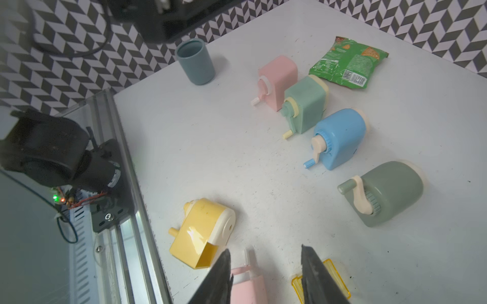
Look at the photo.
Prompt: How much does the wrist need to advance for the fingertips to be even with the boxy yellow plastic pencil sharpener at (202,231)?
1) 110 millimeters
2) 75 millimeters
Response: 1

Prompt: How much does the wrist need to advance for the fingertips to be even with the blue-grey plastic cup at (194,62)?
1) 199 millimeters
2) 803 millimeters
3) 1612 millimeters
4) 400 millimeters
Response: 4

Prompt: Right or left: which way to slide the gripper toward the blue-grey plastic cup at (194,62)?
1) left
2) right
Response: 1

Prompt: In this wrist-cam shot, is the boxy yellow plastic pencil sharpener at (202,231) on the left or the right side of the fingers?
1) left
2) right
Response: 1

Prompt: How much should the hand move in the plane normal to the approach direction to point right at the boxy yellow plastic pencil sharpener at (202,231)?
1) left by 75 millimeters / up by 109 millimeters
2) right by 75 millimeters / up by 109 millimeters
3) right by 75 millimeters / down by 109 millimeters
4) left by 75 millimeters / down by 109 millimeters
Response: 4

